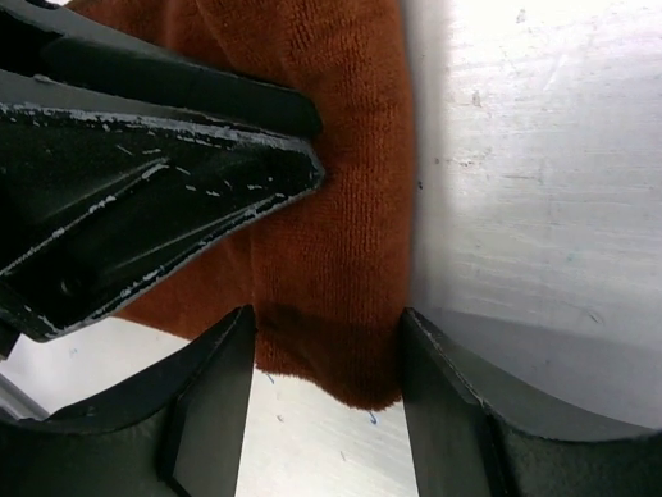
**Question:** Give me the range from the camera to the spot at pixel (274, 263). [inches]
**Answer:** ~5.8 in.

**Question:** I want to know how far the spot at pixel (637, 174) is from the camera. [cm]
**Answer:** ~10.3 cm.

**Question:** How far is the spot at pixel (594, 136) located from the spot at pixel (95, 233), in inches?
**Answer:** ~4.5 in.

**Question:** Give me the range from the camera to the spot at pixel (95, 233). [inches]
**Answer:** ~4.7 in.

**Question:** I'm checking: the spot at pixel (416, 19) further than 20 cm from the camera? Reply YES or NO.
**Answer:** NO.

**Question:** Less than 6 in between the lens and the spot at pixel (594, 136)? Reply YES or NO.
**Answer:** YES.

